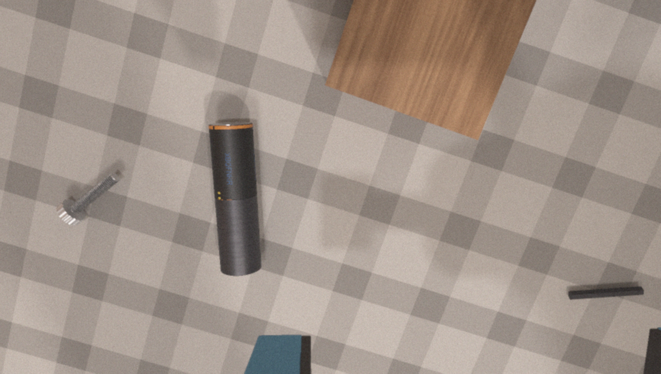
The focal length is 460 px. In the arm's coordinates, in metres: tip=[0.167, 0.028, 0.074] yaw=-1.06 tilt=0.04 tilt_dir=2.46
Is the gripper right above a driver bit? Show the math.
Driver bit: at (606, 293)
Spot straight below the gripper: (405, 228)
Error right in the image ≈ 0.094 m
Error up in the image ≈ -0.030 m
Image right, in the arm's axes = (cos(yaw), sin(yaw)) = (cos(-1.06), sin(-1.06)) = (0.489, -0.872)
Image up, in the arm's axes = (-sin(yaw), cos(yaw)) = (0.872, 0.489)
Move = error right × image right + error up × image up = 0.094 × (0.489, -0.872) + (-0.030) × (0.872, 0.489) = (0.020, -0.097) m
Target = tip + move = (0.167, 0.028) + (0.020, -0.097) = (0.187, -0.069) m
Distance to move = √(0.020² + (-0.097)²) = 0.099 m
Lined up (within 0.02 m)? 0.099 ≥ 0.02, so no
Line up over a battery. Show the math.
Battery: at (235, 197)
Spot straight below the gripper: (405, 228)
Error right in the image ≈ -0.073 m
Error up in the image ≈ 0.019 m
Image right, in the arm's axes = (cos(yaw), sin(yaw)) = (cos(-1.06), sin(-1.06)) = (0.489, -0.872)
Image up, in the arm's axes = (-sin(yaw), cos(yaw)) = (0.872, 0.489)
Move = error right × image right + error up × image up = -0.073 × (0.489, -0.872) + 0.019 × (0.872, 0.489) = (-0.019, 0.073) m
Target = tip + move = (0.167, 0.028) + (-0.019, 0.073) = (0.148, 0.101) m
Distance to move = √((-0.019)² + 0.073²) = 0.075 m
Lined up before moving (within 0.02 m)? 0.075 ≥ 0.02, so no
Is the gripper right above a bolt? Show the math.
Bolt: at (77, 207)
Spot straight below the gripper: (405, 228)
Error right in the image ≈ -0.146 m
Error up in the image ≈ 0.012 m
Image right, in the arm's axes = (cos(yaw), sin(yaw)) = (cos(-1.06), sin(-1.06)) = (0.489, -0.872)
Image up, in the arm's axes = (-sin(yaw), cos(yaw)) = (0.872, 0.489)
Move = error right × image right + error up × image up = -0.146 × (0.489, -0.872) + 0.012 × (0.872, 0.489) = (-0.061, 0.133) m
Target = tip + move = (0.167, 0.028) + (-0.061, 0.133) = (0.106, 0.161) m
Distance to move = √((-0.061)² + 0.133²) = 0.146 m
Lined up (within 0.02 m)? 0.146 ≥ 0.02, so no
